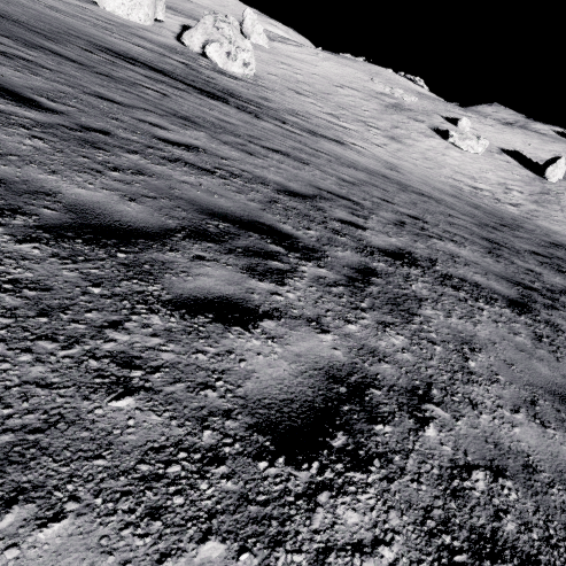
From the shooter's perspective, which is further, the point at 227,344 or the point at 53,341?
the point at 227,344

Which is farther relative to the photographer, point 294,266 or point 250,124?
point 250,124

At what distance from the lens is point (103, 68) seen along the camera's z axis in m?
10.9

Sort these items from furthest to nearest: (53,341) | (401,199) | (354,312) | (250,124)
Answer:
(250,124), (401,199), (354,312), (53,341)

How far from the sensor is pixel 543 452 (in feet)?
7.94

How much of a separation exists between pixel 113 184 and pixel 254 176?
311 centimetres

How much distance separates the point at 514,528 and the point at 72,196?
389 centimetres

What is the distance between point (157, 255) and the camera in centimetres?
292

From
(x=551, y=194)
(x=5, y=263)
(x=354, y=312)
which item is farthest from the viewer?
(x=551, y=194)

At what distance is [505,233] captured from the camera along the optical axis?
1380 centimetres

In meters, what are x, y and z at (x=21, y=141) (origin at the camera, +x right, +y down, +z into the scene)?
(-2.58, -1.39, 3.93)

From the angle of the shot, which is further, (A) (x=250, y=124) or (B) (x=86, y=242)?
(A) (x=250, y=124)

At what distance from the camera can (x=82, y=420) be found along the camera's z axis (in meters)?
1.52

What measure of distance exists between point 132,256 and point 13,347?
3.82 ft

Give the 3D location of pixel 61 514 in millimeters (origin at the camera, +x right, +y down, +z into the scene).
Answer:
(-720, 760, 1205)

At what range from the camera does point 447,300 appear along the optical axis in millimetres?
4567

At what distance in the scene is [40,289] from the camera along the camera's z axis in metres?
2.12

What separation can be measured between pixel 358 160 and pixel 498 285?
1193cm

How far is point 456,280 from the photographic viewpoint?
5.55m

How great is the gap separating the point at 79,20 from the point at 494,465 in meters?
24.8

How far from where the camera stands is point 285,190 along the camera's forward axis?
21.5ft

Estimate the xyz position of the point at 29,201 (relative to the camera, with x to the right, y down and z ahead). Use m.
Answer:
(-1.90, -0.60, 2.95)

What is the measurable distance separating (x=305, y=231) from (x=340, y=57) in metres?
52.3
